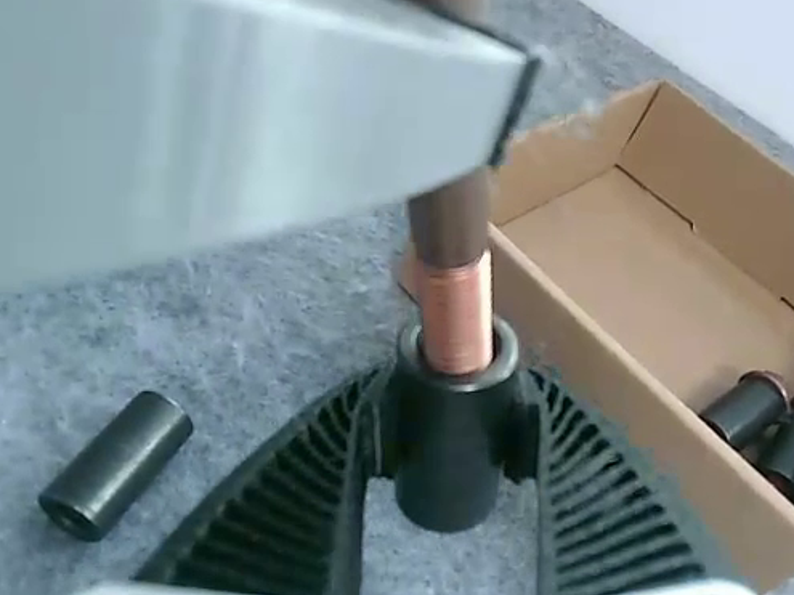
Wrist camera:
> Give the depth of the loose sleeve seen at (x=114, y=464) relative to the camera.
Approximately 17.7 centimeters
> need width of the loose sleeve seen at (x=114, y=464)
Approximately 1.8 centimeters
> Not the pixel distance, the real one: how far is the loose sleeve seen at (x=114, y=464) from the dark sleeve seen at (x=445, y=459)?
Approximately 10.7 centimeters
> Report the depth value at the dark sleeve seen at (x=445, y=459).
Approximately 11.4 centimeters
